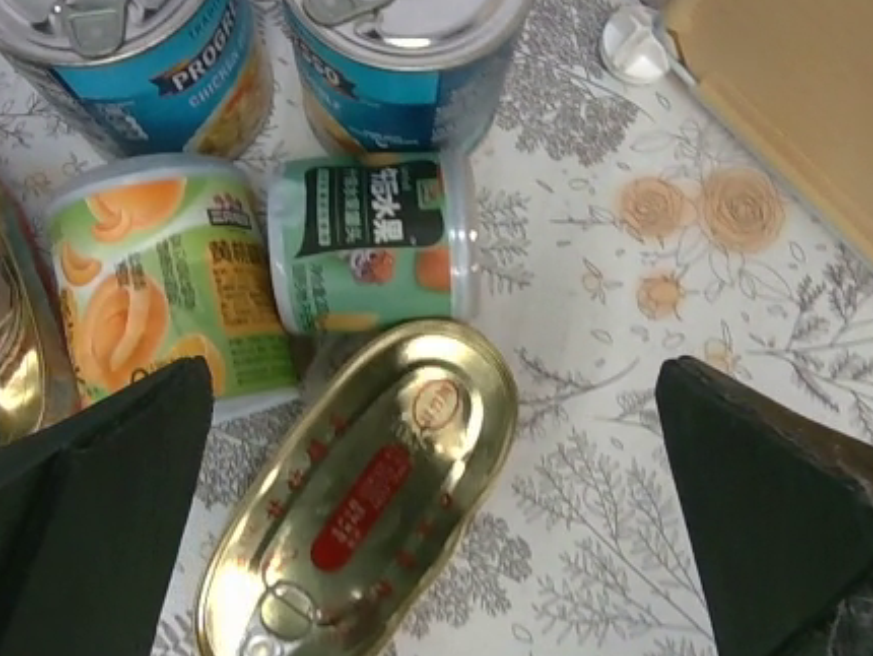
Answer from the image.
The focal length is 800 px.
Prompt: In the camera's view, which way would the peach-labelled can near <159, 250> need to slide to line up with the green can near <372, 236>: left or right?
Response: right

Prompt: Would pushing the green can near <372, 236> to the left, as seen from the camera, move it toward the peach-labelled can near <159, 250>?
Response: yes

